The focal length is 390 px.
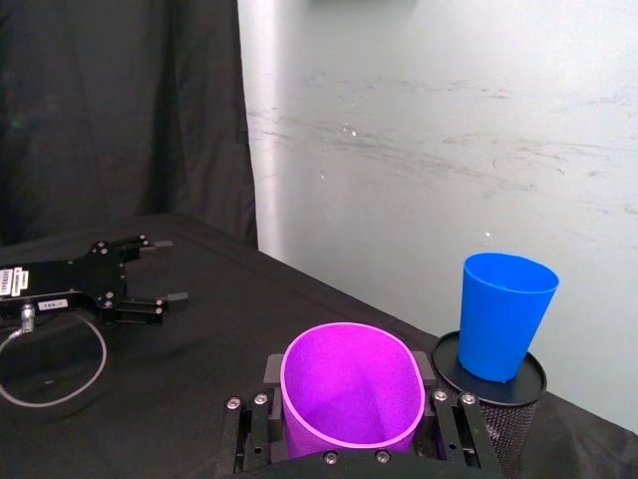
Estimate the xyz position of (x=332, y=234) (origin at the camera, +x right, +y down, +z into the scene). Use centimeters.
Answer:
(3.5, -1.5, 98.8)

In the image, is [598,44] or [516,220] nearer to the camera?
[598,44]

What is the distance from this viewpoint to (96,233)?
76.7cm

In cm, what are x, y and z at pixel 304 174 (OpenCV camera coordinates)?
(-3.5, -16.7, 99.8)

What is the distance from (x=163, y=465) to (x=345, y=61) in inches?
30.47

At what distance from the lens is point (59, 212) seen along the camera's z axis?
75.1 cm

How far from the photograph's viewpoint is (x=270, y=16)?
36.30 inches

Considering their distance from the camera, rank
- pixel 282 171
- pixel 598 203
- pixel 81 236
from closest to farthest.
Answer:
pixel 598 203
pixel 81 236
pixel 282 171

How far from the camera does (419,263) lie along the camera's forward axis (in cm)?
83.9

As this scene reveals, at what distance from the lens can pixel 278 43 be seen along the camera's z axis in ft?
3.051

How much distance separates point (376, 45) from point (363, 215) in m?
0.353

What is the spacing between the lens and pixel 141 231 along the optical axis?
30.63 inches

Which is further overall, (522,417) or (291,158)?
(291,158)

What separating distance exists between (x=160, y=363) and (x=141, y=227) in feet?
1.470

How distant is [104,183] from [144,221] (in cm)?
10.6

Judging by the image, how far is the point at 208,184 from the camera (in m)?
0.964

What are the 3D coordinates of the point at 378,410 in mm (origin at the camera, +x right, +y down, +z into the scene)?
(25, 72, 165)

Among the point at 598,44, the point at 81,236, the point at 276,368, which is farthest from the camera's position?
the point at 81,236

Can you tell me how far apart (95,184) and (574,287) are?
2.946 ft

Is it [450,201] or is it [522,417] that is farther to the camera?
[450,201]

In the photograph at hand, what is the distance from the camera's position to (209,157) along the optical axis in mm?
945

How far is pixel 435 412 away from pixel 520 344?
0.547 ft

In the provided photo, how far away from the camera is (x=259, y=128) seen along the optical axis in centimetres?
106.1
